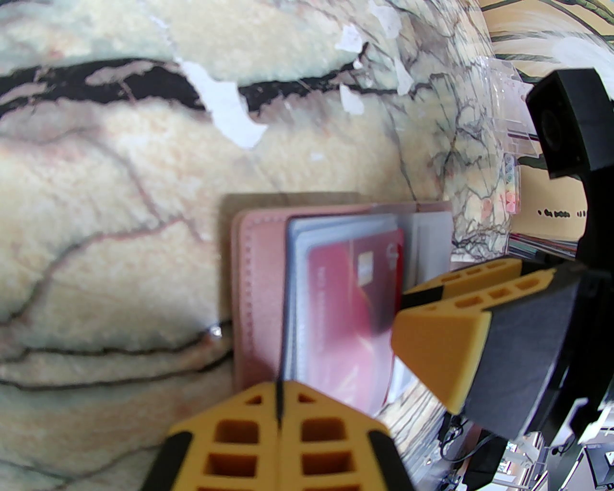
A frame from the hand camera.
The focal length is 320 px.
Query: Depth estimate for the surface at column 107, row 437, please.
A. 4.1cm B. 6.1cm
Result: B
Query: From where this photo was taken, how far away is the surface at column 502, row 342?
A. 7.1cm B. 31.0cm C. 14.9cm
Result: A
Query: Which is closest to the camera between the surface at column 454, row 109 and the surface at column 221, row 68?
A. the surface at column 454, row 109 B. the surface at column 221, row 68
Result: B
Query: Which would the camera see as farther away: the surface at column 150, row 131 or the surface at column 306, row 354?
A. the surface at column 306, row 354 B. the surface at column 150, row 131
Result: A
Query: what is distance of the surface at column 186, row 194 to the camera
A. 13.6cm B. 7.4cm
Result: B
